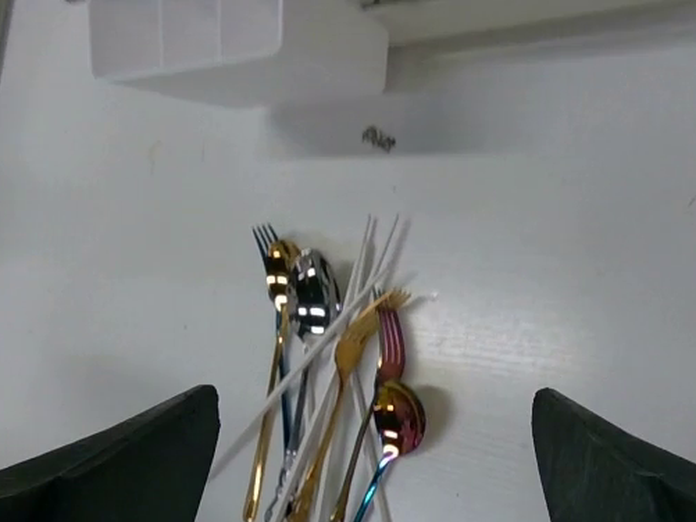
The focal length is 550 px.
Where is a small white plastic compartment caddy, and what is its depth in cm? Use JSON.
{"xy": [217, 52], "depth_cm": 28.4}
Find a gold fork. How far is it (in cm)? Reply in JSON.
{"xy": [361, 329], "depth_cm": 36.2}
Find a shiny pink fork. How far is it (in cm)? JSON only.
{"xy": [392, 350], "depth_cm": 34.8}
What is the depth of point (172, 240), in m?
0.473
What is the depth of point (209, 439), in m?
0.141
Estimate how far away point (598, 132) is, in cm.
31.2
